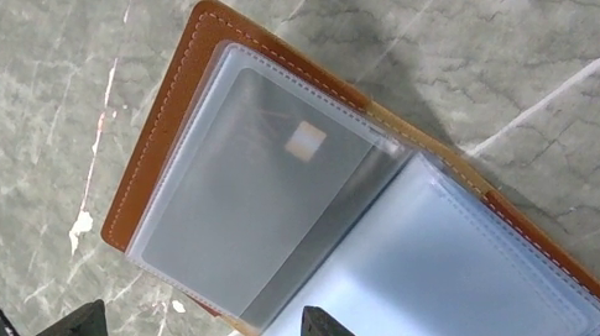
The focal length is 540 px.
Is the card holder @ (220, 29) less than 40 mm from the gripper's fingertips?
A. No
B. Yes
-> A
